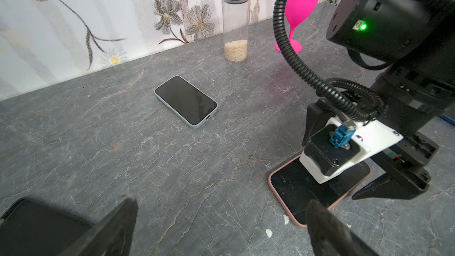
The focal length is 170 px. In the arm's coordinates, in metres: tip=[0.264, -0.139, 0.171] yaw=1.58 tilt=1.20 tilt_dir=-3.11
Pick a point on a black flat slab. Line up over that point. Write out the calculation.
Black flat slab: pixel (25, 228)
Spot straight below the gripper: (226, 244)
Offset right in the picture ≈ -0.285 m
Offset up in the picture ≈ 0.021 m
Picture right, in the arm's axes = (cos(yaw), sin(yaw)) = (cos(1.58), sin(1.58)) = (-0.009, 1.000)
Picture up, in the arm's axes = (-sin(yaw), cos(yaw)) = (-1.000, -0.009)
Move = offset right * picture right + offset up * picture up = -0.285 * (-0.009, 1.000) + 0.021 * (-1.000, -0.009) = (-0.018, -0.285) m
Target = tip + move = (0.264, -0.139) + (-0.018, -0.285) = (0.246, -0.424) m
Length of the move = sqrt((-0.018)^2 + (-0.285)^2) = 0.286 m
Lined up already (within 0.02 m)? 0.286 >= 0.02, so no
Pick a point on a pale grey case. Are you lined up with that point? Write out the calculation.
Pale grey case: pixel (186, 101)
Spot straight below the gripper: (226, 244)
Offset right in the picture ≈ -0.080 m
Offset up in the picture ≈ 0.232 m
Picture right, in the arm's axes = (cos(yaw), sin(yaw)) = (cos(1.58), sin(1.58)) = (-0.009, 1.000)
Picture up, in the arm's axes = (-sin(yaw), cos(yaw)) = (-1.000, -0.009)
Move = offset right * picture right + offset up * picture up = -0.080 * (-0.009, 1.000) + 0.232 * (-1.000, -0.009) = (-0.231, -0.082) m
Target = tip + move = (0.264, -0.139) + (-0.231, -0.082) = (0.033, -0.221) m
Length of the move = sqrt((-0.231)^2 + (-0.082)^2) = 0.245 m
Lined up (within 0.02 m)? 0.245 >= 0.02, so no
